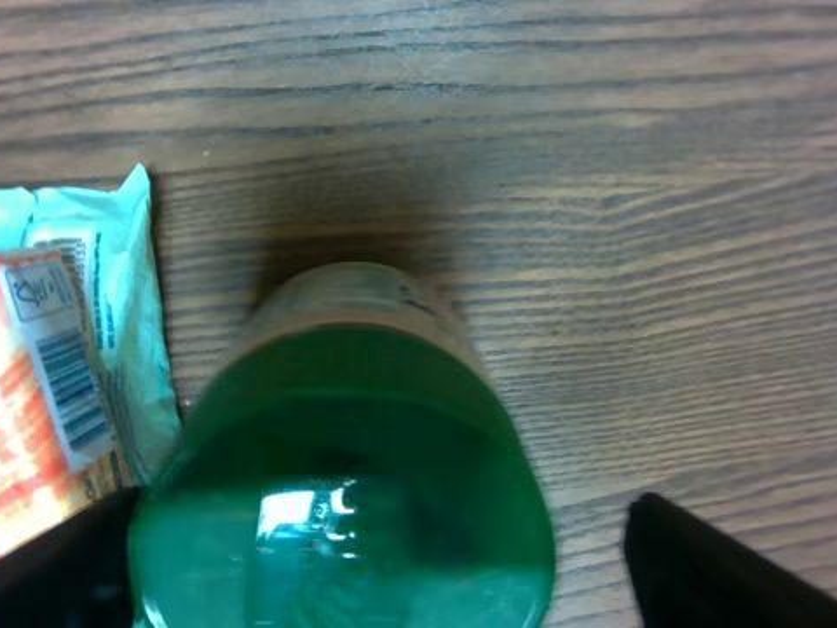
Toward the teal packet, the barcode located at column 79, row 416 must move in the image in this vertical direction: up.
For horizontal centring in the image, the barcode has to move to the right.
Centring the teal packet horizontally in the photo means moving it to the right.
